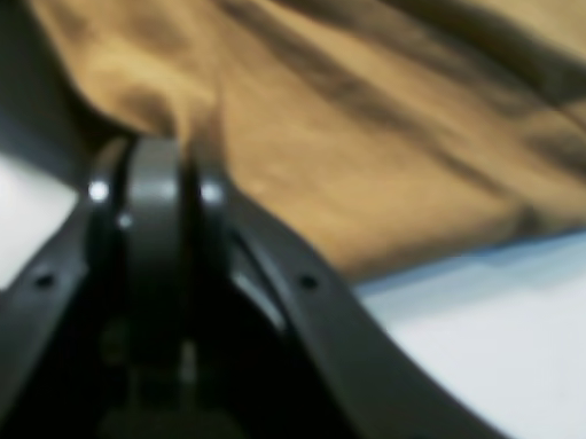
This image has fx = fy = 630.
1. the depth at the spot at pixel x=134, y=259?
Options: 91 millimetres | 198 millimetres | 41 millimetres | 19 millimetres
91 millimetres
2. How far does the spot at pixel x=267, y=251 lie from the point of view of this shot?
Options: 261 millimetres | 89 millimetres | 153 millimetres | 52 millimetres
89 millimetres
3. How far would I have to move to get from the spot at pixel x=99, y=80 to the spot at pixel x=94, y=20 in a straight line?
17 millimetres.
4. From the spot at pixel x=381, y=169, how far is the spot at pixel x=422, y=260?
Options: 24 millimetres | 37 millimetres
24 millimetres
